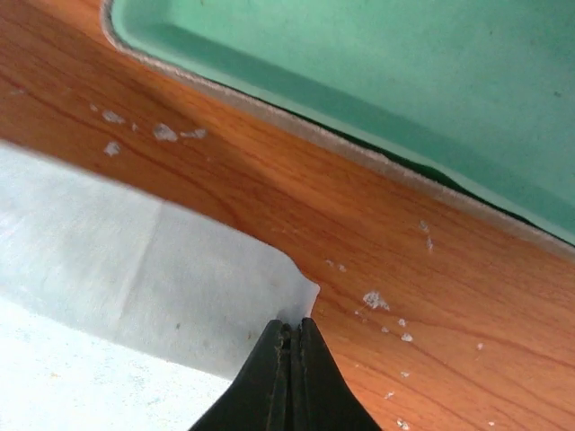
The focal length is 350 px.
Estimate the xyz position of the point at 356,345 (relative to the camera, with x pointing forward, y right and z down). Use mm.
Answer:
(113, 22, 42)

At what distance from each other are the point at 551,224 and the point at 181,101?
0.107 metres

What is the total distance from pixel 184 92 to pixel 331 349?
0.300 feet

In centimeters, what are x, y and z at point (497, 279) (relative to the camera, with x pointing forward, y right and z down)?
(11.0, 6.6, 2.1)

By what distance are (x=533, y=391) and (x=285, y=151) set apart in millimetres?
114

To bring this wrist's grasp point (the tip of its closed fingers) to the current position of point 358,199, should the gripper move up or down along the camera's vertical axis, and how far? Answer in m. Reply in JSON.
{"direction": "up", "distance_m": 0.037}

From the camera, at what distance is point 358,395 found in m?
0.116

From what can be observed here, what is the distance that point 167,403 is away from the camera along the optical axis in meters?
0.112

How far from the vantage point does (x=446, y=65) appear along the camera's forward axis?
100 mm

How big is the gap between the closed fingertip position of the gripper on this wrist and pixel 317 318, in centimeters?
1.8

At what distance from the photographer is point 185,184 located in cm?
10.5

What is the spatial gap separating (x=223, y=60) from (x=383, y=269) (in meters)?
0.078

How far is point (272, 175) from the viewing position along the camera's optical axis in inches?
4.14

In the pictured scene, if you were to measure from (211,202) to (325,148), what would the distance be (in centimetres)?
3.7

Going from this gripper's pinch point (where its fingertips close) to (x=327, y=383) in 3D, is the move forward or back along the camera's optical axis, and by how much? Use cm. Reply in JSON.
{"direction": "back", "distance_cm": 3.4}

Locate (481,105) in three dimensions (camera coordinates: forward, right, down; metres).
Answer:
(0.101, 0.056, -0.032)

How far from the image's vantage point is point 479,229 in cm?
10.8

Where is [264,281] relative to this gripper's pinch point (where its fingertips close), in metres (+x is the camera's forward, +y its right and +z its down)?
(0.002, -0.008, -0.014)

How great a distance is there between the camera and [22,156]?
0.096 metres

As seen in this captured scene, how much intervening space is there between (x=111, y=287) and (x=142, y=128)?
1.85 inches

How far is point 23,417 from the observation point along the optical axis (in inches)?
4.56

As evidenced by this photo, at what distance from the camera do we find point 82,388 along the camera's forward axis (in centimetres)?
11.4
